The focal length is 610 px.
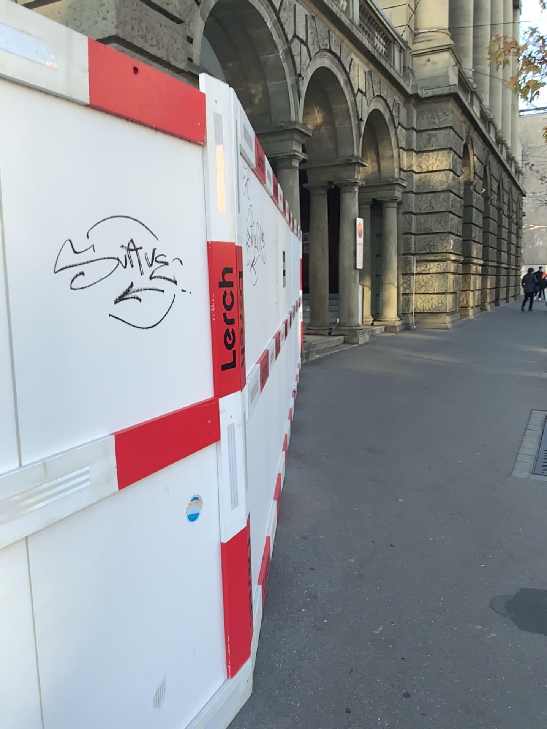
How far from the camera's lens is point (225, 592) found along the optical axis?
2066 mm

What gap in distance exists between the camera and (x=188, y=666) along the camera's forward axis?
1894 mm

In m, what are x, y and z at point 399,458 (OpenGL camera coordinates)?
(1.01, -0.81, -4.86)

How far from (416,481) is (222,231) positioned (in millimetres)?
2936

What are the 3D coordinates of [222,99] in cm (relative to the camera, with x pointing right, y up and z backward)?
(-16, 81, -192)

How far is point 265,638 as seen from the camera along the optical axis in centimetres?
254

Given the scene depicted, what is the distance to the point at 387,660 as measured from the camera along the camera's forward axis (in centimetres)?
239

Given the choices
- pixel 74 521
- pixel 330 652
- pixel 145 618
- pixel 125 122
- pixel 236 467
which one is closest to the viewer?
pixel 74 521

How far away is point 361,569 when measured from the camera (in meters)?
3.12

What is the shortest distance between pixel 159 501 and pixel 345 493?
2.62 m

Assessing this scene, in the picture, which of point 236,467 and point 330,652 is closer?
point 236,467

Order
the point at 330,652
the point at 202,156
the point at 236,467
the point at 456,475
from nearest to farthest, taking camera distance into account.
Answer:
the point at 202,156 < the point at 236,467 < the point at 330,652 < the point at 456,475

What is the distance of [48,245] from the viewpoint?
4.35ft

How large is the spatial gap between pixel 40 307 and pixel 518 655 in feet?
7.42

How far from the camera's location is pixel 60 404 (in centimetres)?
138

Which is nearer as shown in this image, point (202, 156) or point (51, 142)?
point (51, 142)

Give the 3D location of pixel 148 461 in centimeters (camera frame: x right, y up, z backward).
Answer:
(-34, -29, -167)

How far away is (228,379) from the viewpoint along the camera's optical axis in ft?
6.74

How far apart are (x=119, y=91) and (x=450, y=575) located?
105 inches

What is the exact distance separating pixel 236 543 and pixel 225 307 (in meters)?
0.83

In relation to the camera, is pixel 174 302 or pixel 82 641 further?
pixel 174 302

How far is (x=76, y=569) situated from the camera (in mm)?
1448

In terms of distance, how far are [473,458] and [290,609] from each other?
2569mm
